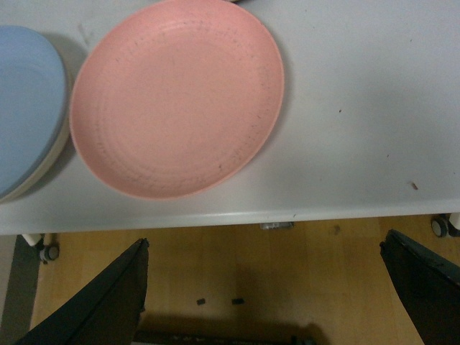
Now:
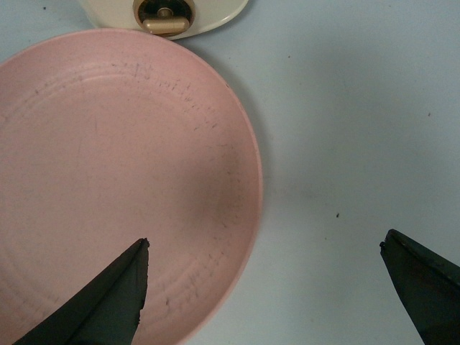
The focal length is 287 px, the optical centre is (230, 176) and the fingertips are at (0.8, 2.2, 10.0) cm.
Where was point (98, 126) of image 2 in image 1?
[175, 62]
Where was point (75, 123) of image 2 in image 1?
[159, 62]
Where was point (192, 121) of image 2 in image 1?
[238, 54]
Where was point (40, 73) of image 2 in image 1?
[138, 31]
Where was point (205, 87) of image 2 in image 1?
[246, 30]
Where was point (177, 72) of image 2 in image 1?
[227, 23]
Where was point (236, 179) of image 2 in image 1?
[267, 87]
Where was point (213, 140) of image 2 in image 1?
[251, 65]
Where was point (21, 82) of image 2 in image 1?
[127, 37]
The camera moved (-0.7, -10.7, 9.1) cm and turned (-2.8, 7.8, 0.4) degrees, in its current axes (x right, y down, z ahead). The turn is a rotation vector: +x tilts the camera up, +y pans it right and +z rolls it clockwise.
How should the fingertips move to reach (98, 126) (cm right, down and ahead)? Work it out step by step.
Same point in image 1: (175, 62)
Lens distortion: small
Without the rotation = (175, 62) rotated by (2.8, -7.8, -0.4) degrees = (131, 41)
Disparity in y = 41 - 126 = -85 px
Pixels from centre = 41 - 176 = -135 px
Depth = (focal length · move down - pixels from centre · move ahead) / disparity = (287 · (-10.7) - (-135) · 9.1) / (-85) = (-3070.9 - (-1228.5)) / (-85) = -1842.4 / (-85) = 21.7 cm
Right of the camera = (x - centre x) · depth / focal length = (98 - 230) · 21.7 / 287 = -10.0 cm
Down from the camera = (y - centre y) · depth / focal length = (126 - 176) · 21.7 / 287 = -3.8 cm
From the fingertips = (right, down, depth) - fingertips = (-10.0, -3.8, 21.7) - (0.8, 2.2, 10.0) = (-10.8, -6.0, 11.7) cm
Would closing now pinch that exact spot? no
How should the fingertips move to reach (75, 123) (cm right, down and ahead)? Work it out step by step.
Same point in image 1: (159, 62)
Lens distortion: small
Without the rotation = (159, 62) rotated by (2.8, -7.8, -0.4) degrees = (113, 40)
Disparity in y = 40 - 123 = -83 px
Pixels from centre = 40 - 176 = -136 px
Depth = (focal length · move down - pixels from centre · move ahead) / disparity = (287 · (-10.7) - (-136) · 9.1) / (-83) = (-3070.9 - (-1237.6)) / (-83) = -1833.3 / (-83) = 22.1 cm
Right of the camera = (x - centre x) · depth / focal length = (75 - 230) · 22.1 / 287 = -11.9 cm
Down from the camera = (y - centre y) · depth / focal length = (123 - 176) · 22.1 / 287 = -4.1 cm
From the fingertips = (right, down, depth) - fingertips = (-11.9, -4.1, 22.1) - (0.8, 2.2, 10.0) = (-12.7, -6.3, 12.1) cm
Would closing now pinch that exact spot? no
